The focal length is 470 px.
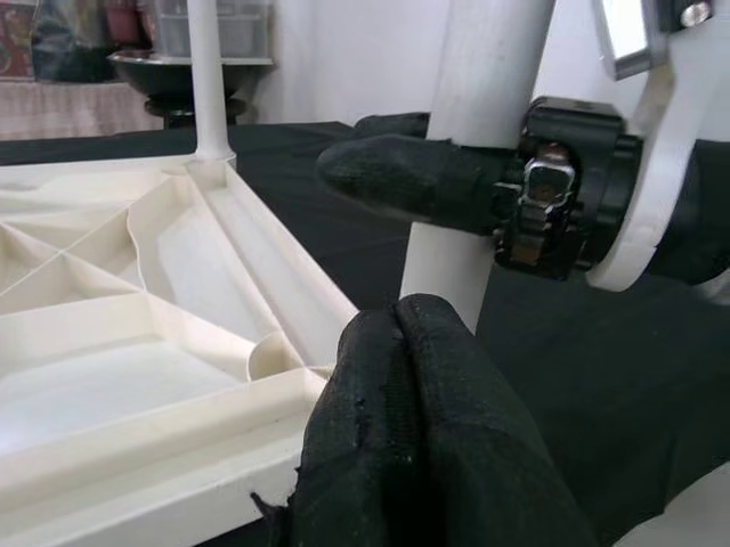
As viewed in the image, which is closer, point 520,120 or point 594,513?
point 520,120

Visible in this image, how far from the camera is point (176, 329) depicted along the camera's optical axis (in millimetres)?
279

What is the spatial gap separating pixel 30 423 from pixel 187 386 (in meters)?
0.071

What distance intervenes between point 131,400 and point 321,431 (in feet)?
0.696

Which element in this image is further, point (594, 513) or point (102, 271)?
point (102, 271)

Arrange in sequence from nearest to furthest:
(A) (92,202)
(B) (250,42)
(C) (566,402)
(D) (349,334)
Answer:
1. (D) (349,334)
2. (C) (566,402)
3. (A) (92,202)
4. (B) (250,42)

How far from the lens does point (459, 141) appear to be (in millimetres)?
156

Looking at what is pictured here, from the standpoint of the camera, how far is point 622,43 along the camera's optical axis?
0.120m

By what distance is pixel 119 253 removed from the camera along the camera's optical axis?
357 mm

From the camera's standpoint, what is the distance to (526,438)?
0.060 m

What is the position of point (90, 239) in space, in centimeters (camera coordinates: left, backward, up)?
(20.9, -34.7, 2.0)

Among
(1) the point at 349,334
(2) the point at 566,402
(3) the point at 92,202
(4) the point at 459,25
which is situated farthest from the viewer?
(3) the point at 92,202

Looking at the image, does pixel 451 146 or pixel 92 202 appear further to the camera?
pixel 92 202

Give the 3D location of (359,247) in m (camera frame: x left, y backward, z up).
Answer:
(0.008, -0.456, 0.019)

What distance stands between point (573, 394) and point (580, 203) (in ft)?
0.634

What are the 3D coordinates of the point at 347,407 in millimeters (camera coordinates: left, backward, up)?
(3, -63, -19)

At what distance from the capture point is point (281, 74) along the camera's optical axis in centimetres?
112.4

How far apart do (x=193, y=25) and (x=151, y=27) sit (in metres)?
0.685

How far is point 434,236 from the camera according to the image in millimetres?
170

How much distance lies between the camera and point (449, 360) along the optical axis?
0.224ft

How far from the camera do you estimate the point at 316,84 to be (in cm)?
100.4

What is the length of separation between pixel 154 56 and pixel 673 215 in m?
1.170

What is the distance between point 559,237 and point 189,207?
1.368 ft
